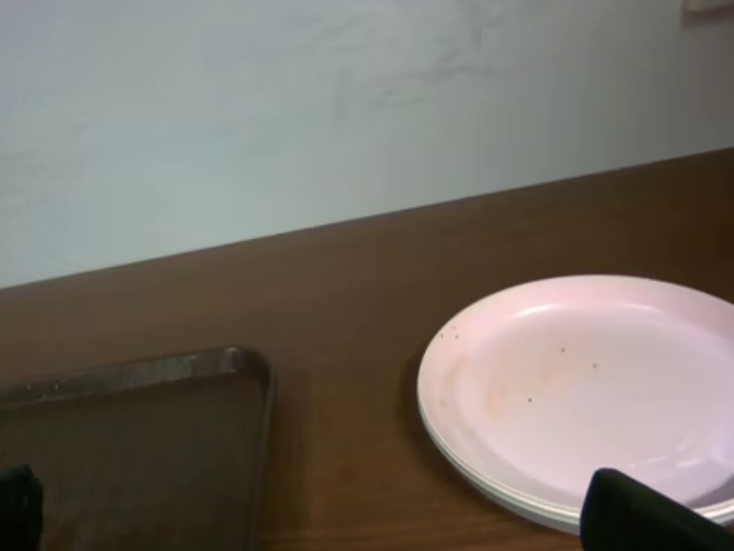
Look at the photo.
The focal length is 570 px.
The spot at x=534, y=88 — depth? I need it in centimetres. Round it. Looks like 57 cm.
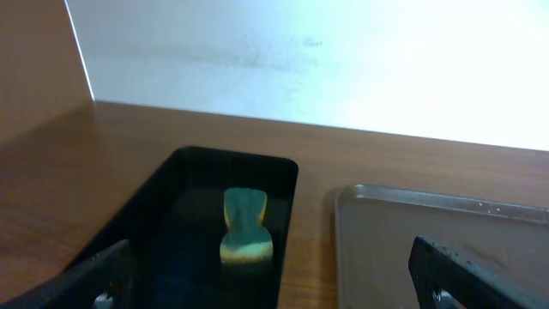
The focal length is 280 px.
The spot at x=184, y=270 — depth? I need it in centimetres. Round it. Looks like 30 cm.
